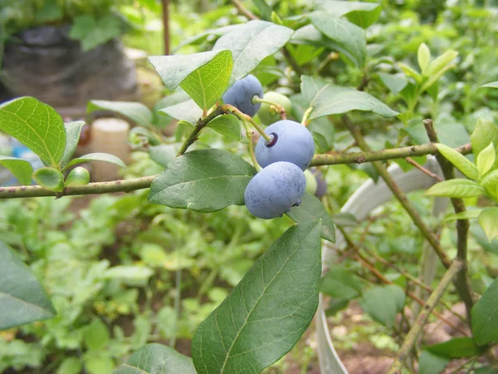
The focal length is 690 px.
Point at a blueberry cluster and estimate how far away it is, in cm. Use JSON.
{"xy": [273, 156], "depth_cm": 16.2}
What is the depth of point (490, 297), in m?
0.198
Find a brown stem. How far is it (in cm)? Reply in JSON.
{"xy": [460, 228], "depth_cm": 20.9}
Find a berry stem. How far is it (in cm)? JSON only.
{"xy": [246, 118], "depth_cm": 15.9}
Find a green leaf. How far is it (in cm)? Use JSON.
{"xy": [202, 181], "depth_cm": 16.1}
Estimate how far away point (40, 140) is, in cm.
15.9
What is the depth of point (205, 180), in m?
0.162
